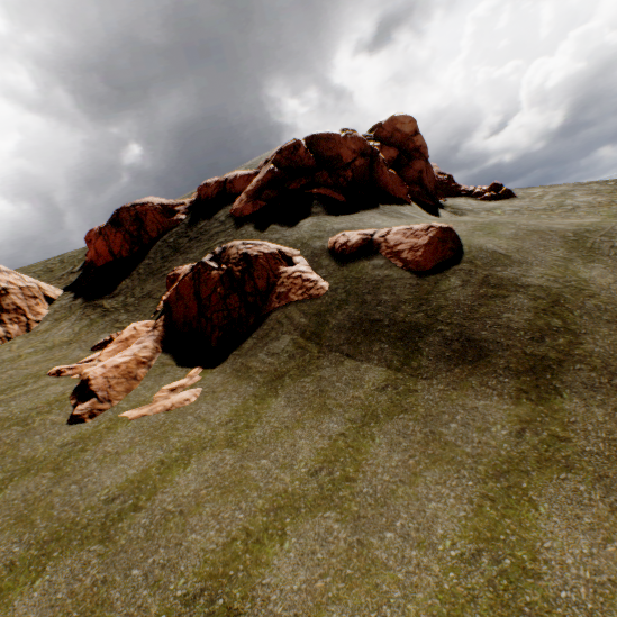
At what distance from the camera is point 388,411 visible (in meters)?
8.79

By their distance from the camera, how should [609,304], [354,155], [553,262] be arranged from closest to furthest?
[609,304] → [553,262] → [354,155]

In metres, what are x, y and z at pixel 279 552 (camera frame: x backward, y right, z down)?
(-5.93, -0.49, 4.06)

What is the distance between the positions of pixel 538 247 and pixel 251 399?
39.0 ft

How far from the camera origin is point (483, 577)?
522cm

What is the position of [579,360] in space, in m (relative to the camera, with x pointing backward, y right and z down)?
(-8.65, 6.42, 1.22)

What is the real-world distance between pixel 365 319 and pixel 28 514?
974cm

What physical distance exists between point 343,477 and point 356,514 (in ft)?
2.93

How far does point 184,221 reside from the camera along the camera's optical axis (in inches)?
941

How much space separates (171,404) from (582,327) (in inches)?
458

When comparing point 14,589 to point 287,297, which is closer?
point 14,589

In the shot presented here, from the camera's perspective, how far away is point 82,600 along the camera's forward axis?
18.5 feet

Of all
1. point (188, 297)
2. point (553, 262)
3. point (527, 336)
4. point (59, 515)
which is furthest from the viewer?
point (188, 297)

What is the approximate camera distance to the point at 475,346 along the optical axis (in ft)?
31.9

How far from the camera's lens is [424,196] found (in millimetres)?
30027

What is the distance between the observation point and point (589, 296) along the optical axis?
419 inches

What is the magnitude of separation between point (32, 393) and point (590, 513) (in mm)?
15832

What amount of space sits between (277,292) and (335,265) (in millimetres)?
2595

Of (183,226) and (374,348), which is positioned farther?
(183,226)

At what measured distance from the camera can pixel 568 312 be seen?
398 inches

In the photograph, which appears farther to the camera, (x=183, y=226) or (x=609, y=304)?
(x=183, y=226)

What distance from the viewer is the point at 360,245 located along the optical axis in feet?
48.2

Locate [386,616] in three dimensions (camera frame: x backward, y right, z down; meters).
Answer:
(-4.86, 1.05, 4.19)
